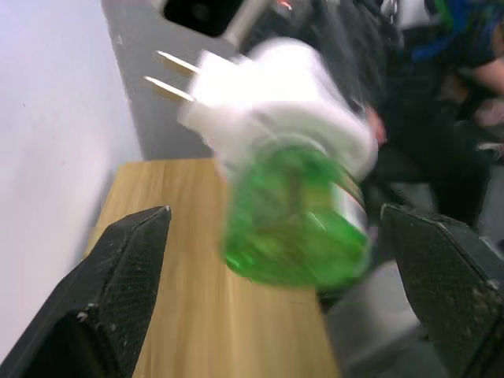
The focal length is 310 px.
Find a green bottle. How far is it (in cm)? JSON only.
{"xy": [300, 240], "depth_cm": 8.1}
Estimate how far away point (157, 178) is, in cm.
54.2
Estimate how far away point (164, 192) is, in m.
0.514
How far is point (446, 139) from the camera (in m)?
0.935
